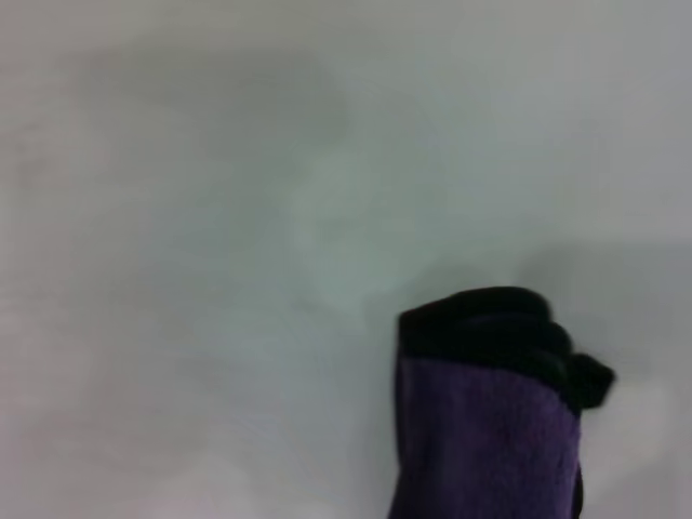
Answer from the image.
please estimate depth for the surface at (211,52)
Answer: 251 millimeters
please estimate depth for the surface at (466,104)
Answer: 253 millimeters
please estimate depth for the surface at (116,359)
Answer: 253 millimeters
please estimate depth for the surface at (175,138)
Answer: 254 millimeters
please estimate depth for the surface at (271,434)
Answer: 250 millimeters
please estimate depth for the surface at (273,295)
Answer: 250 millimeters
